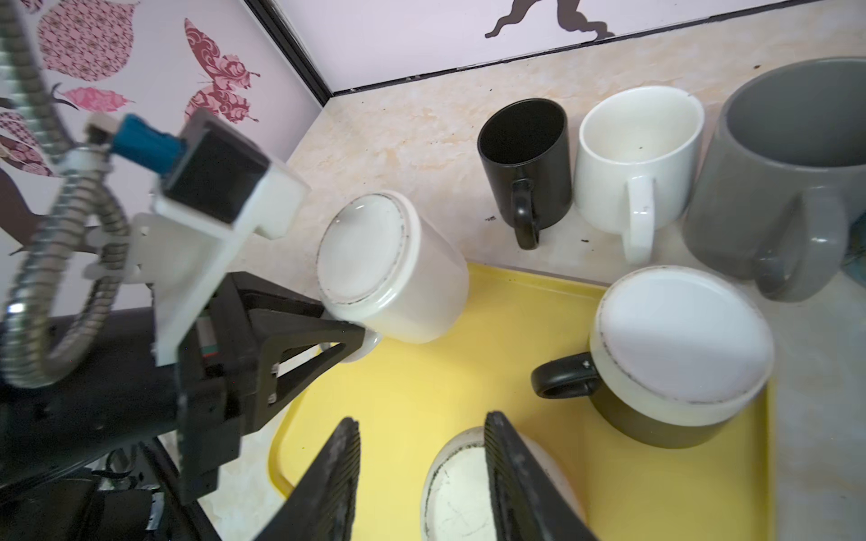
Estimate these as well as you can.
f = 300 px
Pulling a string tight with the white mug at (647, 167) as the anchor and the grey mug at (780, 186) as the far end, which way does it stretch in the image, left or right?
a. left b. right
b
If the image were rotated 180 degrees, which side of the grey mug at (780, 186) would the white mug at (647, 167) be on, right or left?
a. left b. right
b
